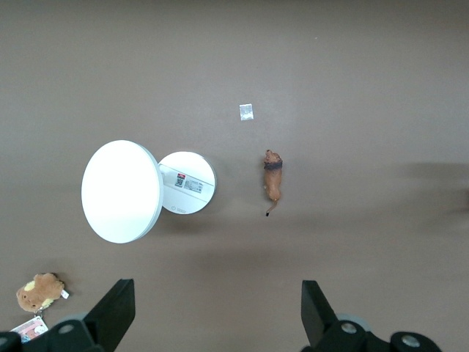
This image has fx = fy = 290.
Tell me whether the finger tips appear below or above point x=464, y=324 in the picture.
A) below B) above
B

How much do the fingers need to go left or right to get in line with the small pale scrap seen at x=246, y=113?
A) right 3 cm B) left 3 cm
A

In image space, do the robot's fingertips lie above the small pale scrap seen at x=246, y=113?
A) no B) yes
A

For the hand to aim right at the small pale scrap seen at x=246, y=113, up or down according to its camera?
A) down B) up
B

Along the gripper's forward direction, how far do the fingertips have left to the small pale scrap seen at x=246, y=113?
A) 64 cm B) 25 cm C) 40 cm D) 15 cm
C

